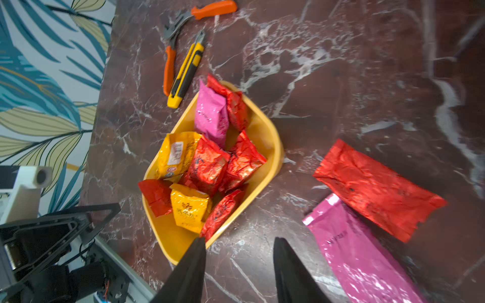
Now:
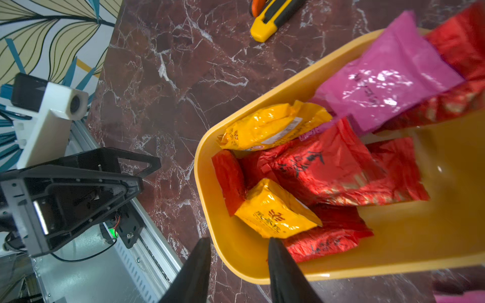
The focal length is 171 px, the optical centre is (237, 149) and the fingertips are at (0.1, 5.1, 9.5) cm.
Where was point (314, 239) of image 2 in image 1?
[213, 212]
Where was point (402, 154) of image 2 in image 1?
[245, 140]
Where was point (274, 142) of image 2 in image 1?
[181, 162]
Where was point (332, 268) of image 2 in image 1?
[224, 224]
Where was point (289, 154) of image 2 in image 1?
[190, 166]
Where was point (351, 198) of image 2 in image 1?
[236, 178]
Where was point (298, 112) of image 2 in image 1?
[173, 139]
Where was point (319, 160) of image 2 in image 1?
[201, 162]
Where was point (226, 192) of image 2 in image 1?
[152, 202]
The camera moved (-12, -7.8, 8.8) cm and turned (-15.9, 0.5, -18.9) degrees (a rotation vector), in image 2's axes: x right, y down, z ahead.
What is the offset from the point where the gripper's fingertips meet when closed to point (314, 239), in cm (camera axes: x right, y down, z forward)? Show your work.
In image 1: (213, 212)
Lens distortion: small
Corrected for the turn = (213, 212) rotated by (15.9, -0.5, 18.9) degrees = (202, 152)
Shift in x = 202 - 314 = -112 px
Pixels from centre = 202 - 237 = -35 px
Depth = (focal length × move right - pixels from centre × move ahead) / shift = (171 × (-12) - (-35) × 8.8) / (-112) = (-2052 - (-308)) / (-112) = -1744 / (-112) = 15.6 cm
Right of the camera ≈ 7.0 cm
Down from the camera ≈ 7.7 cm
From the fingertips = (right, down, depth) - fingertips = (7.0, 7.7, 15.6) - (0.1, 5.1, 9.5) = (6.9, 2.6, 6.1) cm
Between the fingers? no
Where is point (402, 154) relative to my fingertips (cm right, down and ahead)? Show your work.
In image 1: (245, 140)
Lens distortion: small
Corrected for the turn = (245, 140) rotated by (15.9, -0.5, 18.9) degrees = (255, 94)
Shift in x = 255 - 402 = -147 px
Pixels from centre = 255 - 237 = 18 px
Depth = (focal length × move right - pixels from centre × move ahead) / shift = (171 × (-12) - 18 × 8.8) / (-147) = (-2052 - 158.4) / (-147) = -2210.4 / (-147) = 15.0 cm
Right of the camera = (x - centre x) × depth / focal length = (402 - 237) × 15.0 / 171 = 14.5 cm
Down from the camera = (y - centre y) × depth / focal length = (154 - 149) × 15.0 / 171 = 0.4 cm
From the fingertips = (right, down, depth) - fingertips = (14.5, 0.4, 15.0) - (0.1, 5.1, 9.5) = (14.4, -4.7, 5.5) cm
Between the fingers? no
